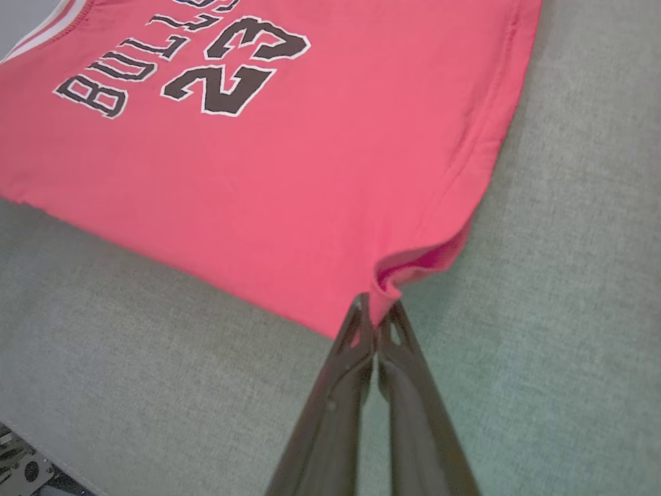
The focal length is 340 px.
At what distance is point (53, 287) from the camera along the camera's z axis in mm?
244

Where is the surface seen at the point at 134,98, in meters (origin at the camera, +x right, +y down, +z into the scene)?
(-0.125, -0.096, 0.238)

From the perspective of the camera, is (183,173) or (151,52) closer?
(183,173)

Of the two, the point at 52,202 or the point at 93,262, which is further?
the point at 93,262

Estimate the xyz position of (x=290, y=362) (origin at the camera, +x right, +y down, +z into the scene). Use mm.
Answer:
(-21, 60, 177)

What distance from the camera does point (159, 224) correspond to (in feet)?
0.605

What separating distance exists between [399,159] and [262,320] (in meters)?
0.112

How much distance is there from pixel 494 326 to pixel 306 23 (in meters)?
0.225

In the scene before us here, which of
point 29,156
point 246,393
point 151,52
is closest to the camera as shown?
point 246,393

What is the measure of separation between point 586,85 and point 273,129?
0.178m

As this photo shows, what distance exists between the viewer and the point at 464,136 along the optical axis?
173mm

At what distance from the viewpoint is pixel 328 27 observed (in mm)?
230

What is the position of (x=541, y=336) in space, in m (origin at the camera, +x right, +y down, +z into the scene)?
(0.098, 0.041, 0.145)

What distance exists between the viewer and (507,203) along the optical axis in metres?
0.168

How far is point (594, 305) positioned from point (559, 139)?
90 mm

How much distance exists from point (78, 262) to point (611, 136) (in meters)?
0.333

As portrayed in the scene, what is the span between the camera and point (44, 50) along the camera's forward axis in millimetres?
285

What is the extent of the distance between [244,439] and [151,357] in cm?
7.5

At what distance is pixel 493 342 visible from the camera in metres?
0.150

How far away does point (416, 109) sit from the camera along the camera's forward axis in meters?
0.184

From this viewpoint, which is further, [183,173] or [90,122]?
[90,122]

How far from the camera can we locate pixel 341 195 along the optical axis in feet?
0.557

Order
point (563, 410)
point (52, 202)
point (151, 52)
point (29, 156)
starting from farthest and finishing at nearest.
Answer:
1. point (151, 52)
2. point (29, 156)
3. point (52, 202)
4. point (563, 410)
